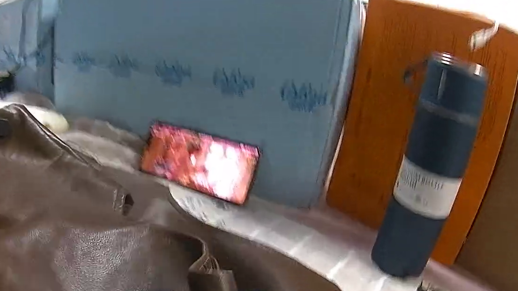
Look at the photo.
### If I'm looking through this camera, how far away is the phone? Use a full sentence.
The range from the camera to the phone is 0.425 meters.

### open gripper how much for the phone? Use a full sentence.
The real-world width of the phone is close to 0.070 meters.

